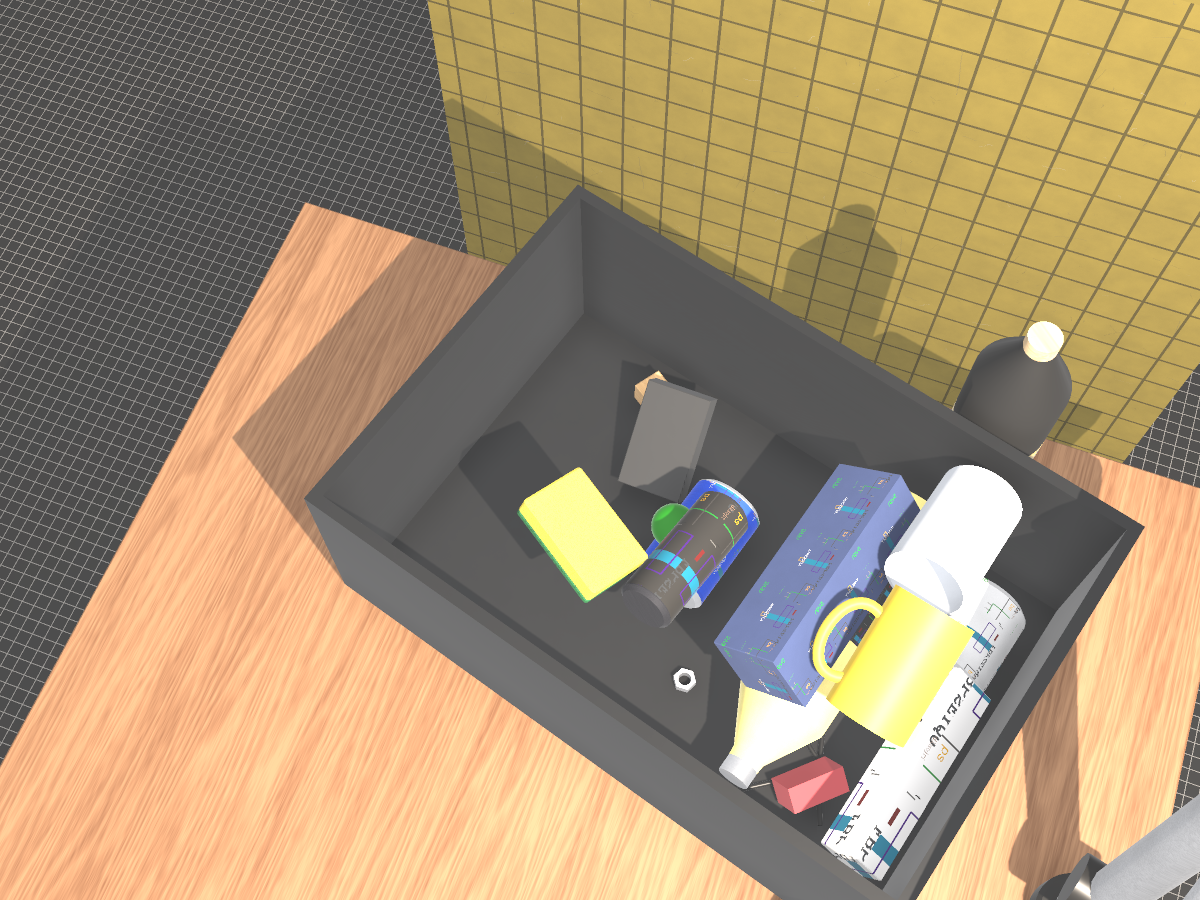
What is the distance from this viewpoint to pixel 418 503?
1.498 meters

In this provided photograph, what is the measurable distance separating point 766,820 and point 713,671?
0.285 metres

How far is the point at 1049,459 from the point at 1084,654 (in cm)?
20.9

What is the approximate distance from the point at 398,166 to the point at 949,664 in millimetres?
1859

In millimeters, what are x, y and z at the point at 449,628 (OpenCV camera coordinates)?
(-135, 160, 1330)

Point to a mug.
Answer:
[892,662]

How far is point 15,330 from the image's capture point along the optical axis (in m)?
2.664

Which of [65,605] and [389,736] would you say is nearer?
[389,736]

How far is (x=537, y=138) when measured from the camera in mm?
2045

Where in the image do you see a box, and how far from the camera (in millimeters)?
[818,582], 1270 millimeters

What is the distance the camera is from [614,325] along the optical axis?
5.193 ft

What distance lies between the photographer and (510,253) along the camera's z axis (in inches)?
92.60

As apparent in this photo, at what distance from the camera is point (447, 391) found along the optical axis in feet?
4.578

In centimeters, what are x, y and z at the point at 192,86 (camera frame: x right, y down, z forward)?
(-79.2, -70.7, 288.9)

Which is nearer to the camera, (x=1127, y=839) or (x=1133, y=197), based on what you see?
(x=1127, y=839)

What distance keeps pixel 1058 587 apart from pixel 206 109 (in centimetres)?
203.4

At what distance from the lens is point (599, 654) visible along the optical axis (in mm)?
1447

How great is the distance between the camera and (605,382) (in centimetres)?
157.1

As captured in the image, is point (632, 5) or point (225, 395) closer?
point (225, 395)
